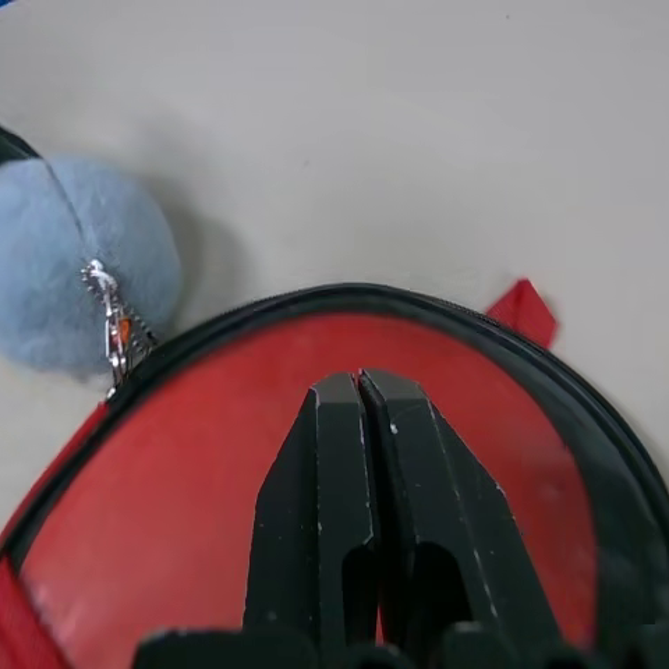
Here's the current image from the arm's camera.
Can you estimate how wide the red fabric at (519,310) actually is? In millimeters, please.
21 mm
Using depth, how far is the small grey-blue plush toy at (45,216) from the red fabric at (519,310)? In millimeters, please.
165 mm
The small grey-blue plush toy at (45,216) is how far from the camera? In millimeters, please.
184 mm
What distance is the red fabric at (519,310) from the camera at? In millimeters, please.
191 mm
